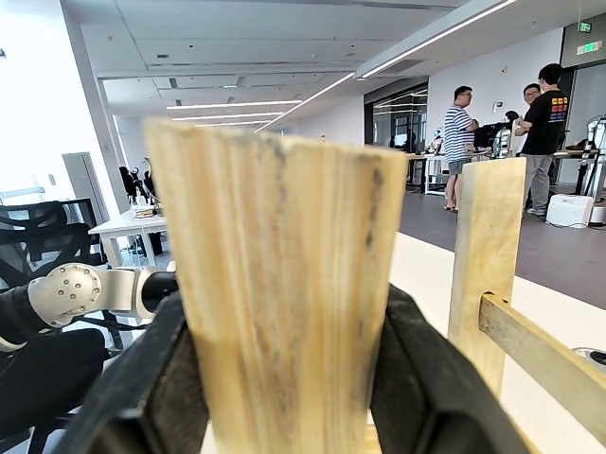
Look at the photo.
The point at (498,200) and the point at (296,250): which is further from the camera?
the point at (498,200)
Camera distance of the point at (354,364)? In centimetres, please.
~6.8 cm
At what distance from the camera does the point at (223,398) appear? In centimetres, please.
~7.0 cm
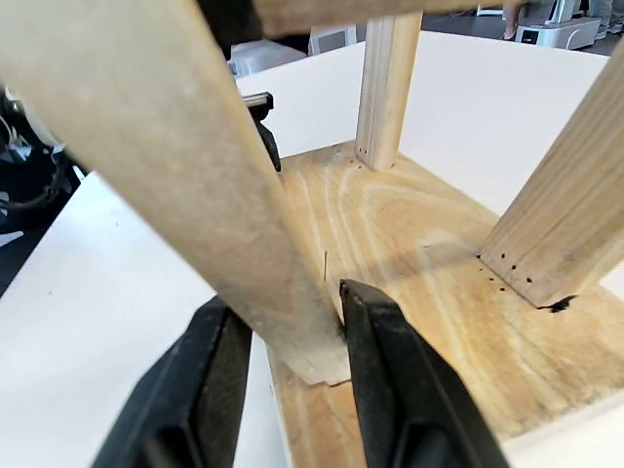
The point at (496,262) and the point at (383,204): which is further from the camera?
the point at (383,204)
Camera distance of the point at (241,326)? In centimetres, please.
~7.7 cm
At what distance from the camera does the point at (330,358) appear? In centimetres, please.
~9.4 cm
